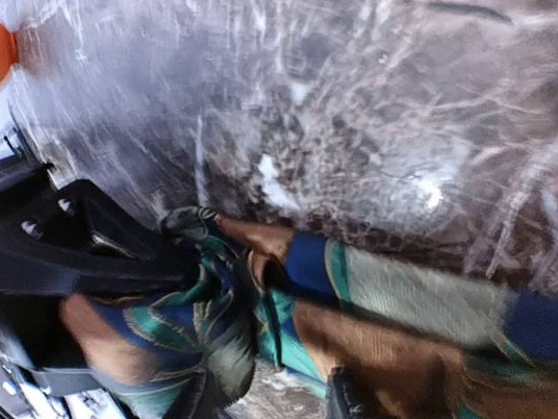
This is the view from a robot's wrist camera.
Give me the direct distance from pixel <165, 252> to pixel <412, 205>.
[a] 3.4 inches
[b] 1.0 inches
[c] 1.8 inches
a
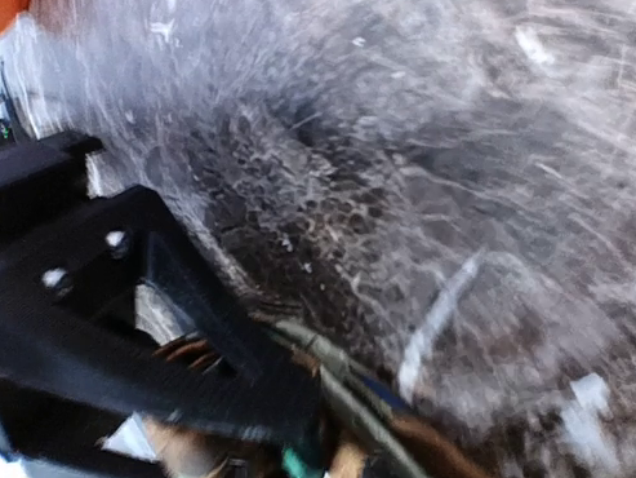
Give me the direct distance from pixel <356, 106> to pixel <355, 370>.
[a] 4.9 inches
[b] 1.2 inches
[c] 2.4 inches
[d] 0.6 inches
c
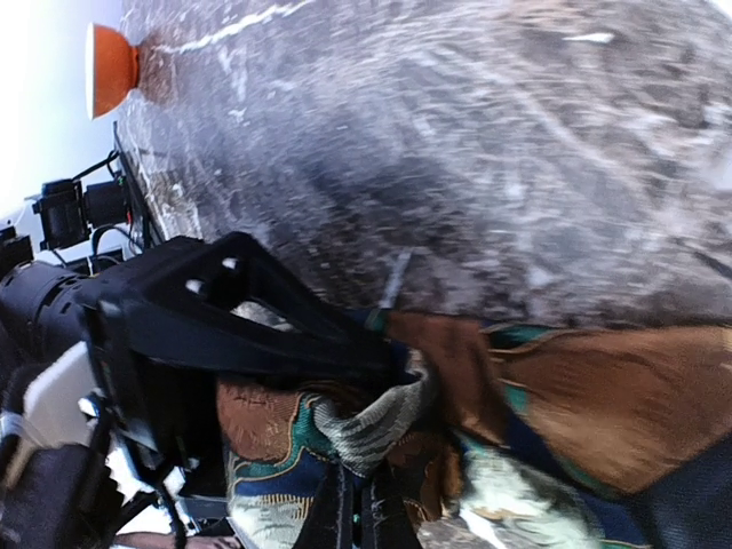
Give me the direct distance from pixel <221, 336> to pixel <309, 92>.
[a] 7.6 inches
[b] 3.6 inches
b
